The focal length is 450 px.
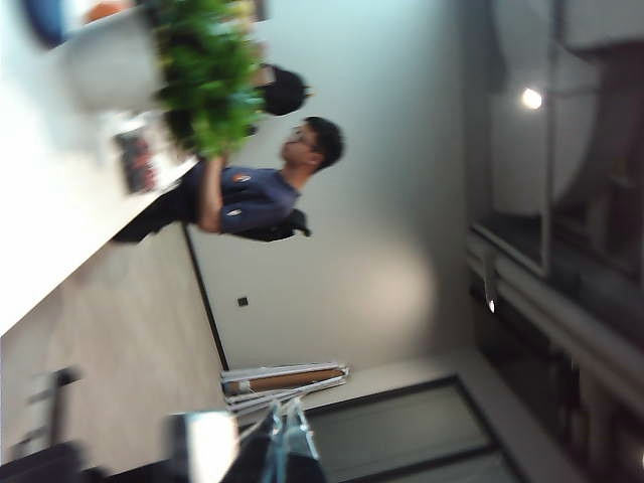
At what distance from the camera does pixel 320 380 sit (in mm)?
4294

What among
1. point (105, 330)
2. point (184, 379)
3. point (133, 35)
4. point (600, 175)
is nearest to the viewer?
point (133, 35)

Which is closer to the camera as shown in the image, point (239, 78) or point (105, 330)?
point (239, 78)

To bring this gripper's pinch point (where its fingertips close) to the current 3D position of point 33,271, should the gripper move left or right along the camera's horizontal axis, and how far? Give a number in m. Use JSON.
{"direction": "left", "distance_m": 0.307}

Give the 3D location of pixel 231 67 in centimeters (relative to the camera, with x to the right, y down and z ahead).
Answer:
(-13.6, -24.6, 63.9)

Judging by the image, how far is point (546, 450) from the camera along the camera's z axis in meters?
3.59

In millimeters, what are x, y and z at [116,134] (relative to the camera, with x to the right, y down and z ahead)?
(-378, -194, 812)

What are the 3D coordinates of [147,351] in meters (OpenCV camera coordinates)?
(-1.030, 0.613, 2.592)

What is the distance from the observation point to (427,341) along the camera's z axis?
4.43 m

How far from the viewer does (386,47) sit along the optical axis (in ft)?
11.01

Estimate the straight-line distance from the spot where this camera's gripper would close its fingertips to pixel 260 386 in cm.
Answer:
414.0

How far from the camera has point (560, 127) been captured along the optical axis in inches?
112.57

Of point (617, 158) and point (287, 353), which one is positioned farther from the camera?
point (287, 353)

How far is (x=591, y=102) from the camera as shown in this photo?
102.88 inches

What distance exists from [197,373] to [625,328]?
2.88 meters

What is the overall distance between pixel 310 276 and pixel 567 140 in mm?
2217

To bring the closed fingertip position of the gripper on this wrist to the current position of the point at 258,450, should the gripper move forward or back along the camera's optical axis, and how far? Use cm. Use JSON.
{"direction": "back", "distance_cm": 2.8}

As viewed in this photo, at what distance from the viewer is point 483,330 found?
4.42m

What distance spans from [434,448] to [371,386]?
0.80 metres

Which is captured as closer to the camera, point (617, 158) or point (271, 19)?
point (617, 158)

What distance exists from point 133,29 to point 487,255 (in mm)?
3496

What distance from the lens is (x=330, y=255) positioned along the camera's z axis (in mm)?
3948

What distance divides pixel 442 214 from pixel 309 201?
1.16 meters

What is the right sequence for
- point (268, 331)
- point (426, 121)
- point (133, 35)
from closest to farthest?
point (133, 35) → point (426, 121) → point (268, 331)

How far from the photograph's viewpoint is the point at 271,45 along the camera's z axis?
3260mm

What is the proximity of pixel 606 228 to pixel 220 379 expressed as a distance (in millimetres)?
3278

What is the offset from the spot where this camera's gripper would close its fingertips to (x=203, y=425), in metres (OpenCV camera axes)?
(-0.042, 0.003, 0.004)
